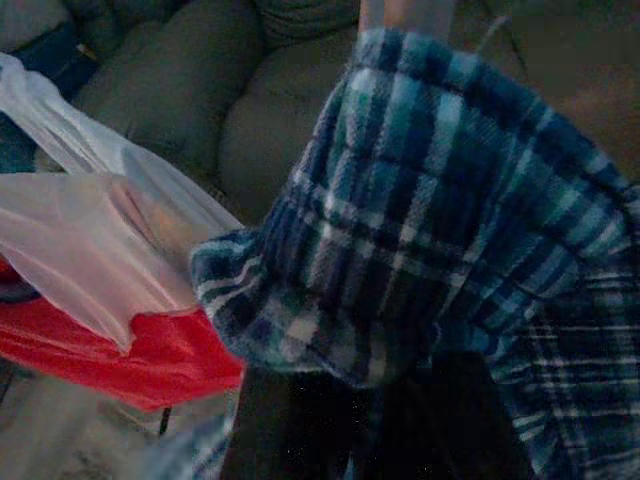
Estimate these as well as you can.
**Question:** the camera and the plaid cloth at (421, 220) more than 26 millimetres apart?
**Answer:** yes

**Question:** What distance separates the plaid cloth at (421, 220) from point (405, 147)?
**Answer:** 11 millimetres

**Question:** Please report how much more distance separates the camera from point (608, 102) than from point (355, 93).
**Answer:** 517 millimetres

**Question:** Depth estimate for point (420, 402), please.
**Answer:** 62 millimetres

**Question:** Which is the more distant of point (102, 74) and point (476, 266)?
**Answer:** point (102, 74)

**Question:** Less than 100 millimetres between the lens and point (405, 147)?
**Answer:** yes

